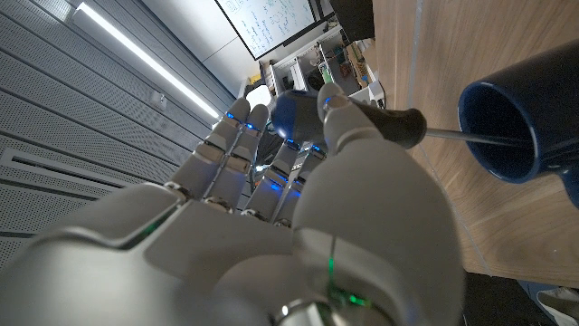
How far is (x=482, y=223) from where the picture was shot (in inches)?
17.94

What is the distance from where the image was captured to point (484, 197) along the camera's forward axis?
16.15 inches

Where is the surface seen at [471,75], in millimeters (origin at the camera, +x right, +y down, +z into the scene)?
(297, -136, 320)

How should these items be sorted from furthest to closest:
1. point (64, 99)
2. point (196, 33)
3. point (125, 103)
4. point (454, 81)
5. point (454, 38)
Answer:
1. point (196, 33)
2. point (125, 103)
3. point (64, 99)
4. point (454, 81)
5. point (454, 38)

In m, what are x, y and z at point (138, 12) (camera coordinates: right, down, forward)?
(-1.345, -1.317, 1.838)

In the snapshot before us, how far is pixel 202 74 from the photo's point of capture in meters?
2.430

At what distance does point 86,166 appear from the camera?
1130 millimetres

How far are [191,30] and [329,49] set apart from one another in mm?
1561

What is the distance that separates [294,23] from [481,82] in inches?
92.12

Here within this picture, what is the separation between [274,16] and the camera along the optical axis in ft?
6.572

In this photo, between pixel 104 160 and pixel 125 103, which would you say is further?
pixel 125 103

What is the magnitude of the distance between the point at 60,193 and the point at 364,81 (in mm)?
2271

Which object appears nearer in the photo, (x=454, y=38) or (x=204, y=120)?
(x=454, y=38)

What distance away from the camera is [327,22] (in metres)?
2.200

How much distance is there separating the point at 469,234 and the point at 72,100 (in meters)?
1.926

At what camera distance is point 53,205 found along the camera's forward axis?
38.06 inches

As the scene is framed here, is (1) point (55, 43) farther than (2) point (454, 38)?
Yes

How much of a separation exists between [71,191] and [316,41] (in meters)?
2.403

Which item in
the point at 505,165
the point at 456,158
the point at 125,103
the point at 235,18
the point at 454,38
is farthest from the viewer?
the point at 235,18

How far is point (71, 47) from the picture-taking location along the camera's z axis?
1254 millimetres

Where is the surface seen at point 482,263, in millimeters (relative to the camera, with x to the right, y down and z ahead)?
(523, 236, 532)

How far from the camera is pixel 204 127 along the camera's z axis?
218.1cm

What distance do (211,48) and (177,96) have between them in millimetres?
824
